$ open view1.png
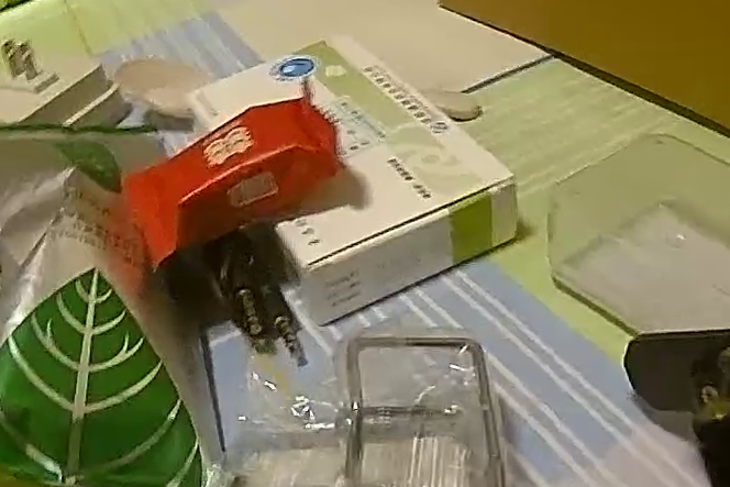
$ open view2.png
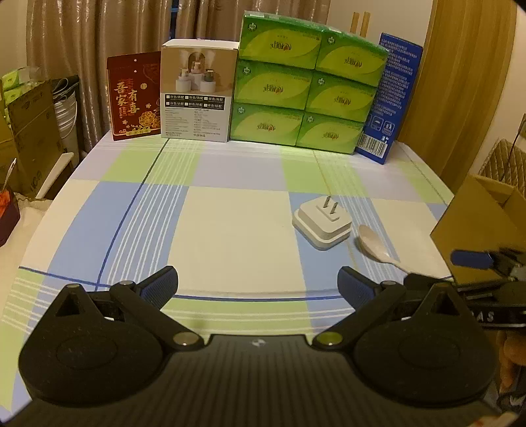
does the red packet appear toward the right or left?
Left
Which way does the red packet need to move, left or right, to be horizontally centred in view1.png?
Right
